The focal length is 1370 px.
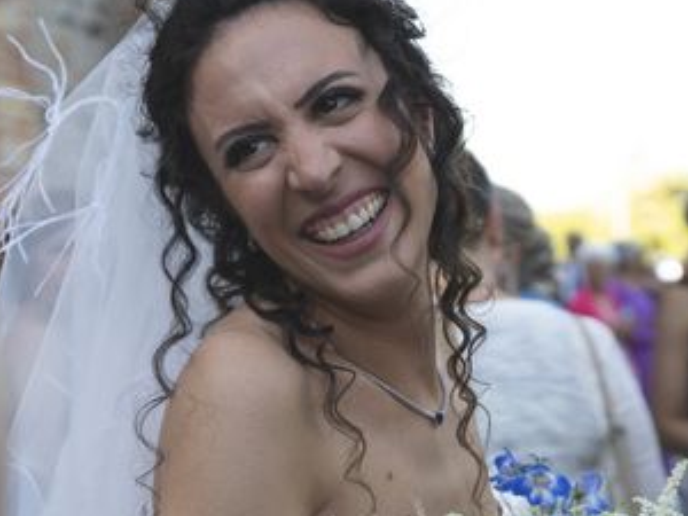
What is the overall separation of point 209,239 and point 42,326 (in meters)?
0.44

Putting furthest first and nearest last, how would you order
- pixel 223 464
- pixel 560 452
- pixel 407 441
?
1. pixel 560 452
2. pixel 407 441
3. pixel 223 464

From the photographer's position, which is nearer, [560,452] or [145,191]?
[145,191]

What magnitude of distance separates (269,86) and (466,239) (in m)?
0.88

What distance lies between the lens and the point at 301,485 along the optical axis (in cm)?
220

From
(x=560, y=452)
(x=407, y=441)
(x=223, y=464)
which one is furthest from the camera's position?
(x=560, y=452)

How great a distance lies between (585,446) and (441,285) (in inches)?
37.2

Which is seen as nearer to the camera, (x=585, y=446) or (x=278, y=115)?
(x=278, y=115)

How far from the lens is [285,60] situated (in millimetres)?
2461

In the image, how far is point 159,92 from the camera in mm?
2614

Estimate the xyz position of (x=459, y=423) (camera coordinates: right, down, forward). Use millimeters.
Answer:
(226, 322, 2665)

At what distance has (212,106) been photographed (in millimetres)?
2499

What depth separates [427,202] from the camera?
260 centimetres

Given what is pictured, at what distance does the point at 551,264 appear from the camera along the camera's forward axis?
5.68 metres

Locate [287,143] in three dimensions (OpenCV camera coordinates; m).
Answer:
(-0.10, -0.20, 2.43)

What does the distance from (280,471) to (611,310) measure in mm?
6922

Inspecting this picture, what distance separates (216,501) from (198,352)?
282mm

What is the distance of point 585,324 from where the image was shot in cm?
393

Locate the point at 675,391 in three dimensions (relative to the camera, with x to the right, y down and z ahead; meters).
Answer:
(1.24, 0.50, 5.14)

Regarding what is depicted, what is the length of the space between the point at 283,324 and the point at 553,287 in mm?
3468

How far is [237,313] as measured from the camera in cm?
243

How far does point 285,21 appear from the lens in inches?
98.5
